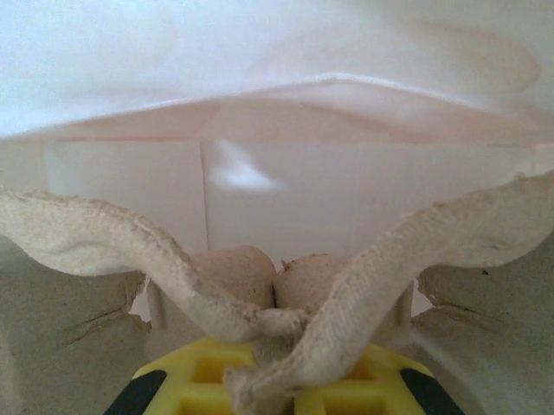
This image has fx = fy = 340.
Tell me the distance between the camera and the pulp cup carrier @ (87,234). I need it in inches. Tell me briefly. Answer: That's 2.4 in.
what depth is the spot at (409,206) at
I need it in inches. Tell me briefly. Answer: Around 6.2 in.
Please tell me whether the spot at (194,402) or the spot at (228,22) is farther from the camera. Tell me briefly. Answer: The farther one is the spot at (228,22).
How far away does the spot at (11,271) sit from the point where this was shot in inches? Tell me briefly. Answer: That's 3.0 in.
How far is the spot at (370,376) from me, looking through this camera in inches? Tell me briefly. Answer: Looks like 2.4 in.
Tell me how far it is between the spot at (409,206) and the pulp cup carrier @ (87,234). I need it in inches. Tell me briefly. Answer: Just about 5.3 in.
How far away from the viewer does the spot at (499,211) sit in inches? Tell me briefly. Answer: Looks like 2.3 in.
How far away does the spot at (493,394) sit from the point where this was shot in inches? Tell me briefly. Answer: Its depth is about 3.4 in.
